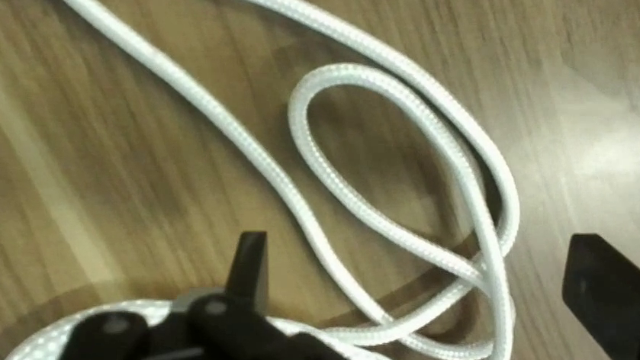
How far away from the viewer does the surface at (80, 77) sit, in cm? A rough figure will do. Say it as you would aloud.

Seventeen centimetres

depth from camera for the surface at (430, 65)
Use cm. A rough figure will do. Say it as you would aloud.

Nineteen centimetres

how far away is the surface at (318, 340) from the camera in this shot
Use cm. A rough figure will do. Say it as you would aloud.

Ten centimetres

